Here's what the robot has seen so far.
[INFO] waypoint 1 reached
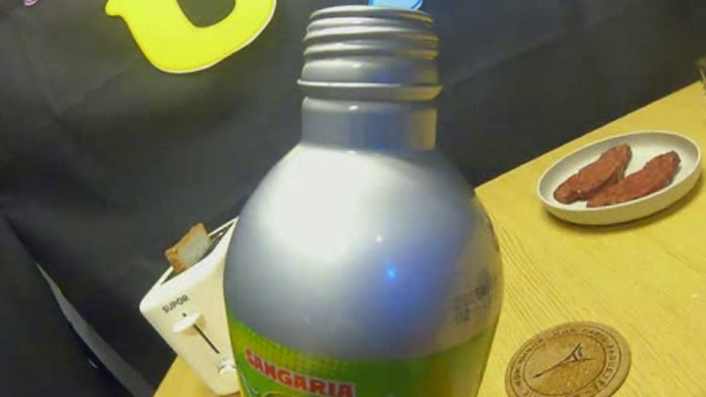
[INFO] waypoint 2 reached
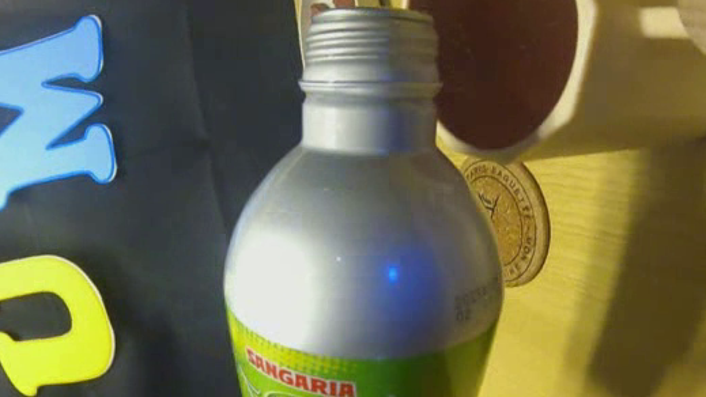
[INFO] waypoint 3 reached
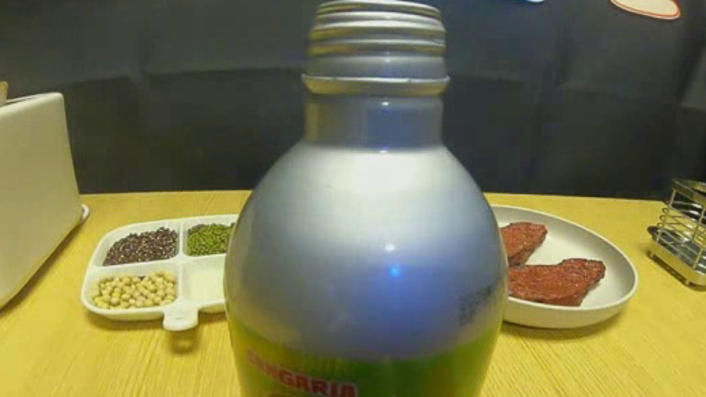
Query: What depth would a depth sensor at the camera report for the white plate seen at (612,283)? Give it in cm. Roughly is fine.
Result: 31
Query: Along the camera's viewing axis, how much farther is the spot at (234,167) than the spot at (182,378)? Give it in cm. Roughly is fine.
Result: 38
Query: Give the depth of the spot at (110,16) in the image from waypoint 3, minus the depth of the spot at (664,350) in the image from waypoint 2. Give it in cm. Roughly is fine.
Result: 34
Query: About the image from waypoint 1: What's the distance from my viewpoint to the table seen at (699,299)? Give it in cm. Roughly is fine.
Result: 25
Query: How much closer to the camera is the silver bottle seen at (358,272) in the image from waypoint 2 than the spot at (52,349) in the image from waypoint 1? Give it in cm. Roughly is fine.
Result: 61
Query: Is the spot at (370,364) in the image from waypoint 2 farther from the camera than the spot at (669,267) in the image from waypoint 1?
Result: no
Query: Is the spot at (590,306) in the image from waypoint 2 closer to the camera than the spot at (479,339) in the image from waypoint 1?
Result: no
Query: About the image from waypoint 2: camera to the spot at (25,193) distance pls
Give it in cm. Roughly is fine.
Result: 64
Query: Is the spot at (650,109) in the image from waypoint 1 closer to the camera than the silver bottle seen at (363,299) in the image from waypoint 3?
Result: no
